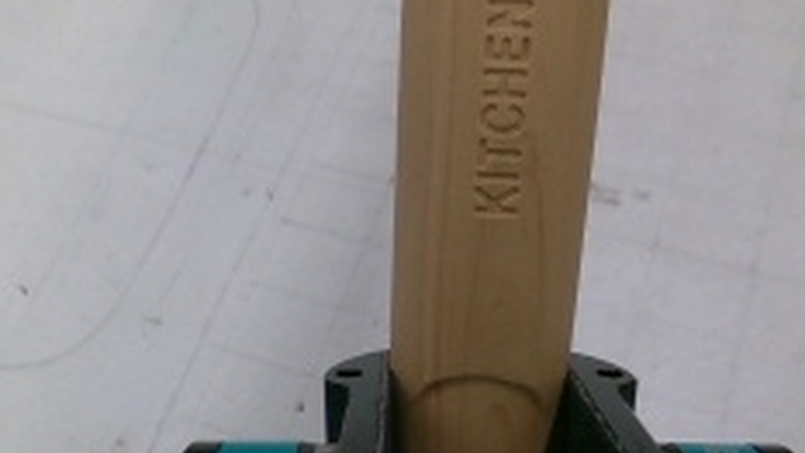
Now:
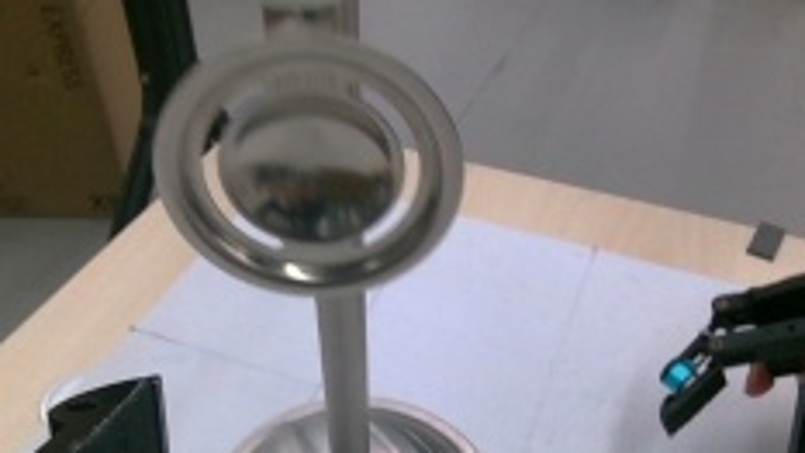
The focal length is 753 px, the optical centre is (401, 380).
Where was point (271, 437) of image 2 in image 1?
out of view
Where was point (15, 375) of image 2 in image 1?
out of view
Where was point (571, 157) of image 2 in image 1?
out of view
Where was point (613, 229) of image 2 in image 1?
out of view
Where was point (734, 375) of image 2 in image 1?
out of view
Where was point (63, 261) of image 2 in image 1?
out of view
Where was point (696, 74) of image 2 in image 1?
out of view
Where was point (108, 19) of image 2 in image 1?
out of view
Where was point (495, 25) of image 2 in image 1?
out of view
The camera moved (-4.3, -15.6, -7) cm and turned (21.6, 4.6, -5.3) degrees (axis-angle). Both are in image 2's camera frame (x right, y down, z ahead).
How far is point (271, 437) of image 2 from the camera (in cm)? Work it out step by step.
In image 1: out of view, so can't triangulate
Estimated depth ≈ 40.5 cm
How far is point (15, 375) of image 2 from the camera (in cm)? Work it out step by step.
In image 1: out of view, so can't triangulate
Estimated depth ≈ 46.2 cm
